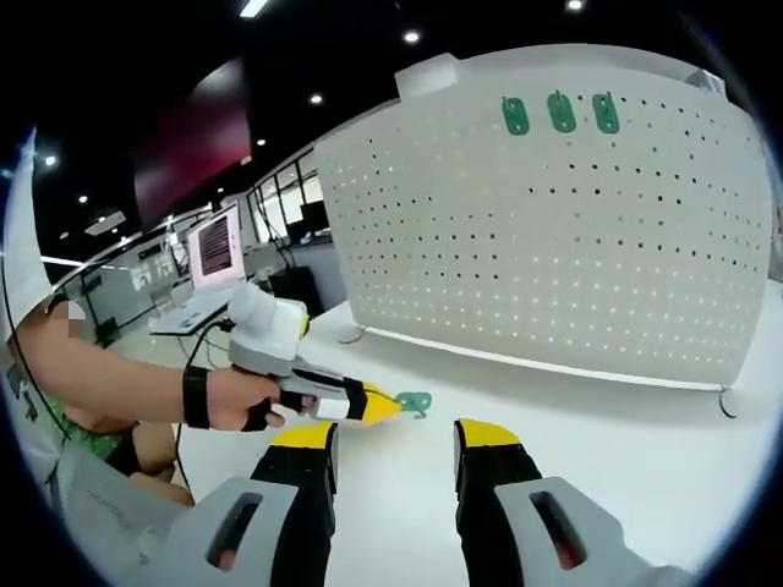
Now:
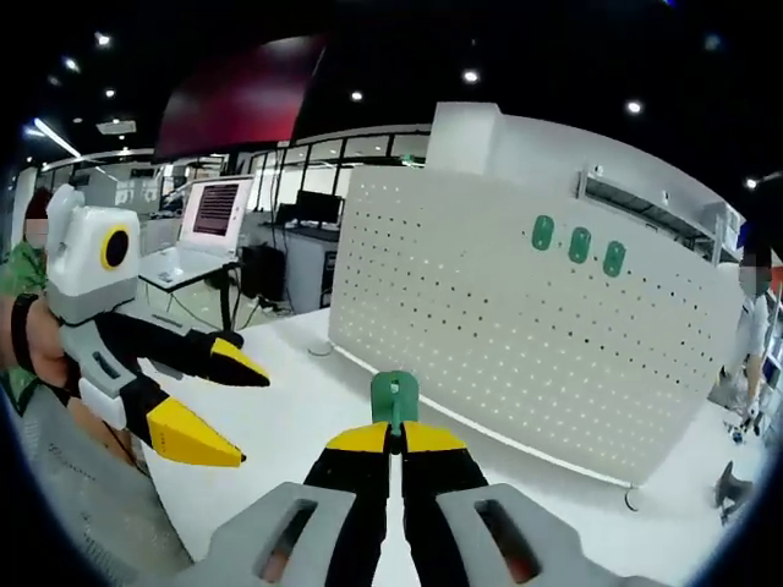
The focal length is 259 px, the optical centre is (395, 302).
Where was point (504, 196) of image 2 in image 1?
[459, 100]
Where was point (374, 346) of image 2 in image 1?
[400, 312]
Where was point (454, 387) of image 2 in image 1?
[495, 326]
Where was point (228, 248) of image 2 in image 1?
[238, 276]
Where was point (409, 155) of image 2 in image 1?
hidden
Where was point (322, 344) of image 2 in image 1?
[351, 330]
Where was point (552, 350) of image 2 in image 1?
[584, 243]
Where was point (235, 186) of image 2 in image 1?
[224, 218]
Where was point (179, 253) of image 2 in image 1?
[198, 300]
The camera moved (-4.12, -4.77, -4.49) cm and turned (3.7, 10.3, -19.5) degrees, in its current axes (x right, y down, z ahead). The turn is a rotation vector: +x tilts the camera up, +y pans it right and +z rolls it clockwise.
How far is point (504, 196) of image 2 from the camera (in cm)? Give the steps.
Match in image 1: (459, 100)
Lens distortion: too large to triangulate
Estimated depth ≈ 30.0 cm
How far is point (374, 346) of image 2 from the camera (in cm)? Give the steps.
Match in image 1: (400, 312)
Lens distortion: small
With the camera's turn undone = (400, 312) rotated by (-3.7, -10.3, 19.5) degrees = (347, 322)
Parallax in x = 347 - 374 = -27 px
Pixels from centre = 347 - 395 = -48 px
Depth = (focal length * move right - pixels from centre * move ahead) / parallax = (259 * (-4.12) - (-48) * (-4.49)) / (-27) = (-1067.08 - 215.52) / (-27) = -1282.6 / (-27) = 47.5 cm
